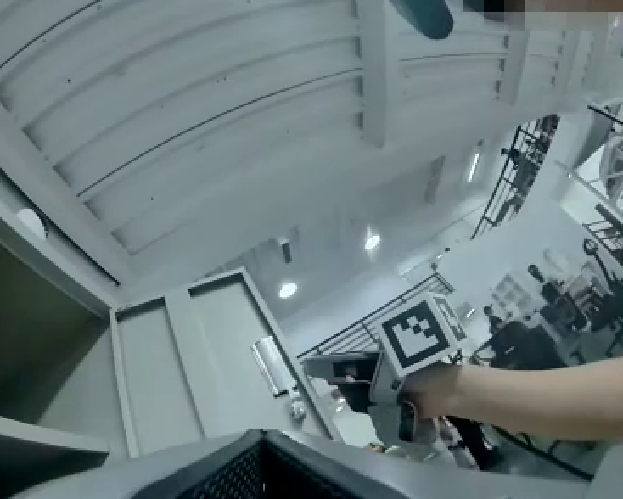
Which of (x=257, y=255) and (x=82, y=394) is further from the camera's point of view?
(x=257, y=255)

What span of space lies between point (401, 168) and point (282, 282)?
4.258 m

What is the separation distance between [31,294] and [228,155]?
1282 mm

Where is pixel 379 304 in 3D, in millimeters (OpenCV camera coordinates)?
(1790, 1384, 6601)

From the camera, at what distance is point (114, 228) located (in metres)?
1.191

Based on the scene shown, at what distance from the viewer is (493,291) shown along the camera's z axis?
212.55 inches

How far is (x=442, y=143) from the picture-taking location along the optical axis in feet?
6.678

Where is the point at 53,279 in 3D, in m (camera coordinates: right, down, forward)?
(-0.363, 0.024, 0.254)

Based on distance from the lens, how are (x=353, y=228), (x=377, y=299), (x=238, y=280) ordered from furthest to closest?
(x=377, y=299) → (x=353, y=228) → (x=238, y=280)

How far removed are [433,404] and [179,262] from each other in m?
1.375

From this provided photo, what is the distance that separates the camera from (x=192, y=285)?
1.371 ft

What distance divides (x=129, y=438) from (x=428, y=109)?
2.376 m

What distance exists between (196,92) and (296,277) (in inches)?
196.89

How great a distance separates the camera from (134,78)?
0.903 metres

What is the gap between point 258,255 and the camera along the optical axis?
196.31 inches

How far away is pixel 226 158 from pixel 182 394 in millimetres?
1344

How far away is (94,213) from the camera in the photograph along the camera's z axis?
1.079 metres

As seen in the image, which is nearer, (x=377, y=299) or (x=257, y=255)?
(x=257, y=255)

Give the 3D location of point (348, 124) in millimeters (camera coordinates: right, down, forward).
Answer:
(259, -822, 1693)

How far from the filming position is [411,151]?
1892mm

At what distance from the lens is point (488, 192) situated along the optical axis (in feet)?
20.747

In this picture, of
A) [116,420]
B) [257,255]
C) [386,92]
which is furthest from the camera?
[257,255]

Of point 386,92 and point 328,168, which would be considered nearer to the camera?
point 386,92
